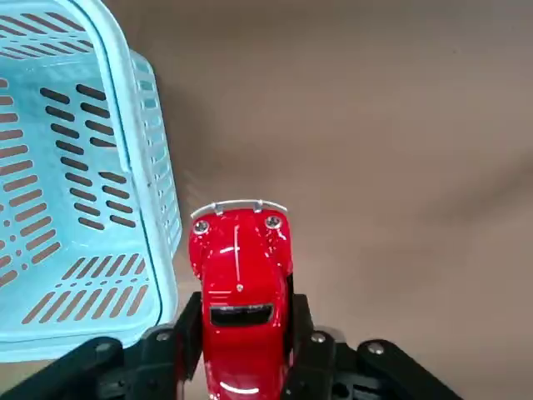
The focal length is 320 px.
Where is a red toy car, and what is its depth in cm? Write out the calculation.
Pixel: (239, 247)
Endpoints: (203, 303), (291, 297)
Span in the image = √((291 − 203)² + (303 − 297)²) = 88 px
Real span ≈ 3.6 cm
Distance = focal length × real span / span in the image = 320 × 3.6 / 88 = 13.1 cm
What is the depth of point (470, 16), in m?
0.379
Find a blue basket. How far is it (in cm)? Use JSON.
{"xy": [92, 225], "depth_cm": 46.2}
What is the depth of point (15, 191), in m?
0.383
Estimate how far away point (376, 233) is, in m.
0.468
